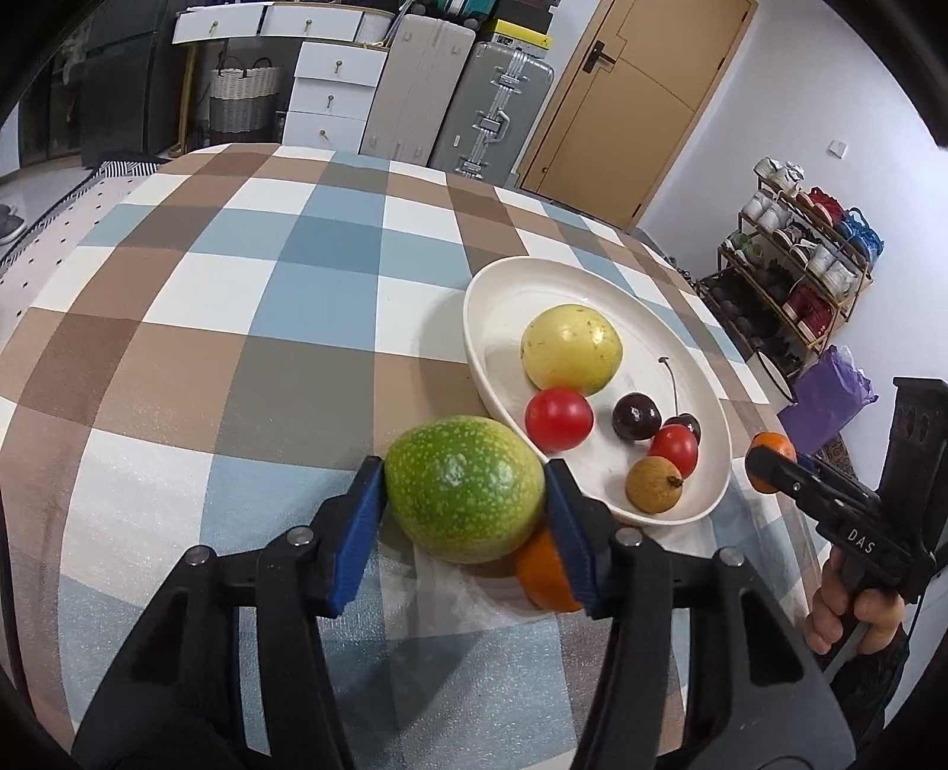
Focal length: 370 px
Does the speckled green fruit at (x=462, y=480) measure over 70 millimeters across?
no
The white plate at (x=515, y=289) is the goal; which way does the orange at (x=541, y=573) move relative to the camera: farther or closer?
farther
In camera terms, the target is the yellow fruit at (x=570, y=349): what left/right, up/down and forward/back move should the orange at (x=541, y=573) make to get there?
right 24 millimeters, up 76 millimeters, forward 58 millimeters
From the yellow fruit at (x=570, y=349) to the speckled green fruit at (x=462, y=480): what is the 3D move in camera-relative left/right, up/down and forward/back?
left 49 millimeters, down 40 millimeters, back 65 millimeters
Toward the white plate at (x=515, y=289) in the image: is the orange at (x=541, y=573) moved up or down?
up
